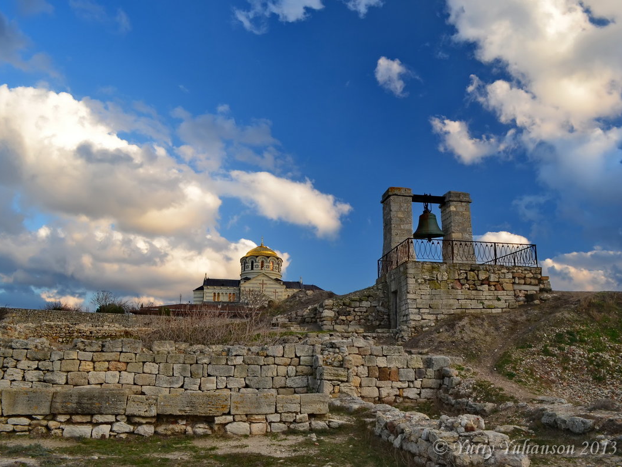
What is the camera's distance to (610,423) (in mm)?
6916

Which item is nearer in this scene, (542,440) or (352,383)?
(542,440)

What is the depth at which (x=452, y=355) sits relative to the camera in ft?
48.3

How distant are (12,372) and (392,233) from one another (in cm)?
1355

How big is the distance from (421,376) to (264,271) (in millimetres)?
58041

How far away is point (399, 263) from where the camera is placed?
19.1 meters

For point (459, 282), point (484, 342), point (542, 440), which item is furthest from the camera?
point (459, 282)

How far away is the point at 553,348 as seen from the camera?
549 inches

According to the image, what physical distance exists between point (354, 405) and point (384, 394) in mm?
2905

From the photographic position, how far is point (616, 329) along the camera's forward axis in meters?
14.7

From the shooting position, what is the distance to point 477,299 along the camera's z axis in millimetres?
18195

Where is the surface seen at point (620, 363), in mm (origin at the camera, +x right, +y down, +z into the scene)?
(8384, 3517, 13000)

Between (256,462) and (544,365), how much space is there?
955 centimetres

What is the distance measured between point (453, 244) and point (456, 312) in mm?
2959

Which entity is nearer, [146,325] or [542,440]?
[542,440]

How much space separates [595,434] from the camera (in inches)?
270

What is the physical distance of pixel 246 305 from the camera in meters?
25.9

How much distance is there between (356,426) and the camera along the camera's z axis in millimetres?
8857

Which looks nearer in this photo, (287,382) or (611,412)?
(611,412)

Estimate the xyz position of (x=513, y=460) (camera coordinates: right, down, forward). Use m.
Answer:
(2.26, 2.53, 5.36)

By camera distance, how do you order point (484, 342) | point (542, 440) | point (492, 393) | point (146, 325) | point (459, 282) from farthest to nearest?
point (146, 325) > point (459, 282) > point (484, 342) > point (492, 393) > point (542, 440)

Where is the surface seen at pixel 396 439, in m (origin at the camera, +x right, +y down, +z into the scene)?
(1.30, 3.11, 7.27)

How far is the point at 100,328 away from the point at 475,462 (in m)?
23.6
